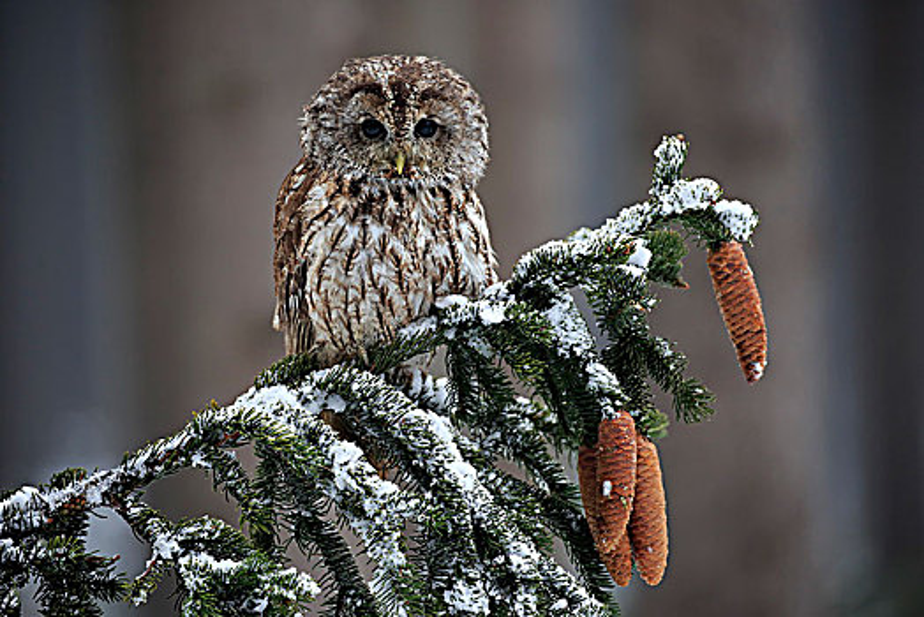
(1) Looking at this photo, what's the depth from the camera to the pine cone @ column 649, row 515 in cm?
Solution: 92.1
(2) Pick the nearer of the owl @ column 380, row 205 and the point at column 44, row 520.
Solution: point at column 44, row 520
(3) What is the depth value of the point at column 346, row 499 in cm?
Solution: 88.4
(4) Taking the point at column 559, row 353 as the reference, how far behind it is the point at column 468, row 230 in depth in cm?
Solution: 23.1
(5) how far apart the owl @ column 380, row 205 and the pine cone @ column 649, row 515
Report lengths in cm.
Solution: 41.8
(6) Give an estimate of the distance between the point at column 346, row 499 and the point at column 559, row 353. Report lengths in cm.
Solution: 19.9
